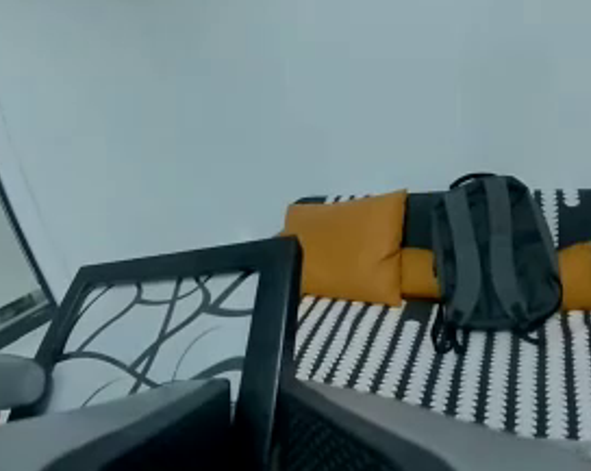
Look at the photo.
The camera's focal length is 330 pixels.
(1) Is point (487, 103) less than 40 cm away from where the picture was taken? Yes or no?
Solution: No.
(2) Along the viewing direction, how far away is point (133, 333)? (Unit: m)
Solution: 0.135
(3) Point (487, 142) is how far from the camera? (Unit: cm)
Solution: 95.7
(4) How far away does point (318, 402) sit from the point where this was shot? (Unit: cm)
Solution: 9.5
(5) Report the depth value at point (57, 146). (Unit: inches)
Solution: 50.3
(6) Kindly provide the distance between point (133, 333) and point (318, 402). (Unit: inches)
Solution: 3.6
